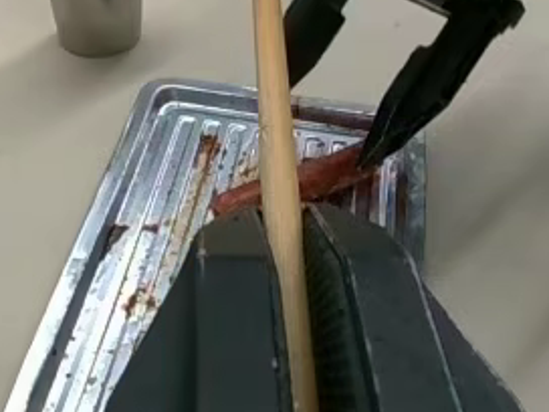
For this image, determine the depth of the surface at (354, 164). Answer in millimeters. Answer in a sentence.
The surface at (354, 164) is at a depth of 347 millimeters.

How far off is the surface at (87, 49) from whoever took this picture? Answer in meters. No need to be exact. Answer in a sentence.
Relative to the camera, the surface at (87, 49) sits at a depth of 0.42 meters.

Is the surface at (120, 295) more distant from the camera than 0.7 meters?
Nope.

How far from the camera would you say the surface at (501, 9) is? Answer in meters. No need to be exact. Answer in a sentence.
Looking through the camera, the surface at (501, 9) is about 0.31 meters away.

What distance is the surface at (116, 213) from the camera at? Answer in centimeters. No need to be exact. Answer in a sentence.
Along the camera's viewing axis, the surface at (116, 213) is 34 centimeters out.

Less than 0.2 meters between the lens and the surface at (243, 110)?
Nope.

